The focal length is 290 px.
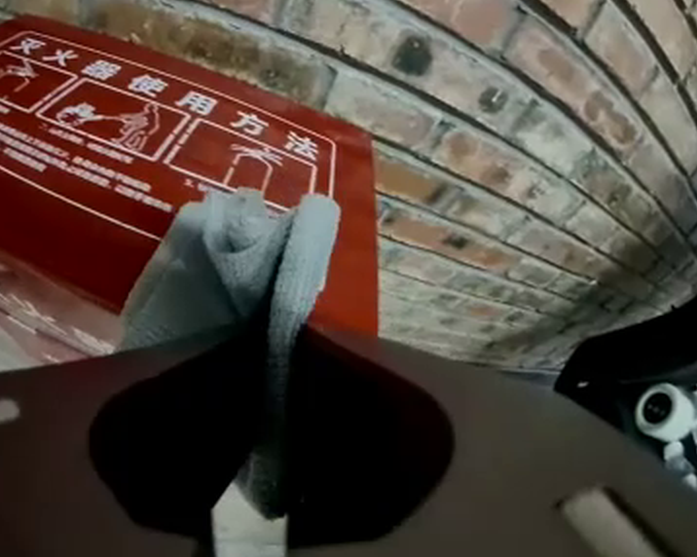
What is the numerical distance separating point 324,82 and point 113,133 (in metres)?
0.177

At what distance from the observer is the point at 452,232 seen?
37.9 cm

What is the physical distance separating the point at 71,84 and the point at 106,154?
76mm

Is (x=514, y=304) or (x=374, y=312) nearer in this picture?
(x=374, y=312)

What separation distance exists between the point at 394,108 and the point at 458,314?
429mm

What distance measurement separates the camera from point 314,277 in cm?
10.7

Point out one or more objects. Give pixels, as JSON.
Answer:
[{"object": "grey cloth", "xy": [236, 258]}]

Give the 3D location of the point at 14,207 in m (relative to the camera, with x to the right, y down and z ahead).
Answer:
(-0.144, -0.018, 0.077)

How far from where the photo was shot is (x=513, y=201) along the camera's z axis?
1.108 feet

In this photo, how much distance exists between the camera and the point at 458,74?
0.212 meters

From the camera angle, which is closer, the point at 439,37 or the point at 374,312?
the point at 374,312

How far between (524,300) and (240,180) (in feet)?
1.843

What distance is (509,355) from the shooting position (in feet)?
2.598

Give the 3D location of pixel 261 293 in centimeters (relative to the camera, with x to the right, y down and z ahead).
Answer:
(-3.1, 0.6, 10.7)

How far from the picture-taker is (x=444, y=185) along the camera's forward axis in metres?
0.315

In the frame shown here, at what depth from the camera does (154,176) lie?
11.7 cm

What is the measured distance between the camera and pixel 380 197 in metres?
0.326

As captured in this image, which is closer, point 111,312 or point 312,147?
point 111,312
